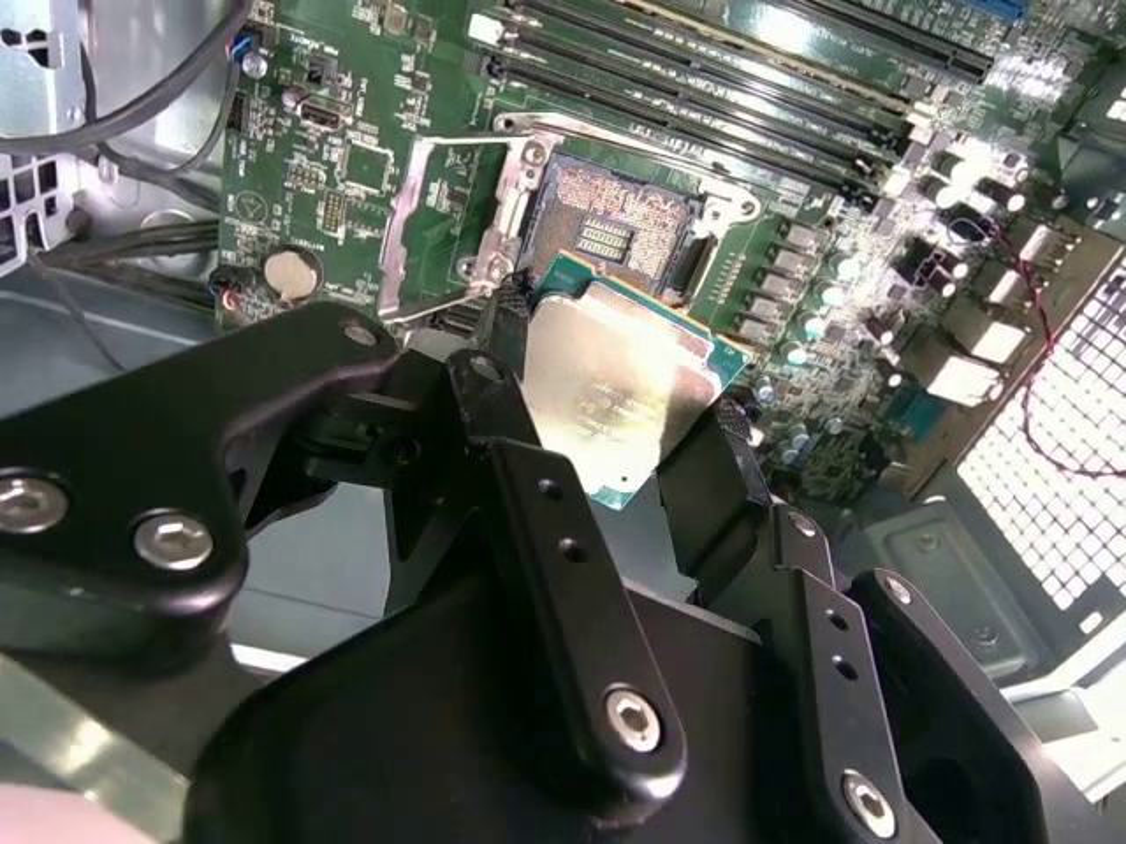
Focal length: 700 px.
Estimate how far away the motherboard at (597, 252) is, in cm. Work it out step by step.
Actual size ≈ 32.5 cm
Opposite edges: (222, 252), (1082, 252)
Size in pixels = 1082 − 222 = 860 px
Depth = focal length × actual size ÷ size in pixels = 700 × 32.5 ÷ 860 = 26.5 cm
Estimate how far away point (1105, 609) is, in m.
0.21
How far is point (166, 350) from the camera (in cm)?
27.6
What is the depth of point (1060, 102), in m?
0.24
